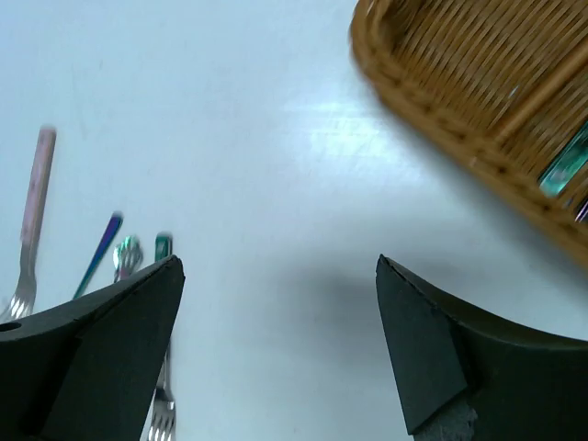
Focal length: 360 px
In which lateral direction, left or right, does the greenish handle seen at x=163, y=239 sit relative to the gripper? Reply in plain English. Left for the greenish handle seen at x=163, y=239.
Is the fork seen at x=163, y=397 rightward of where the gripper currently is? Reply YES or NO. NO
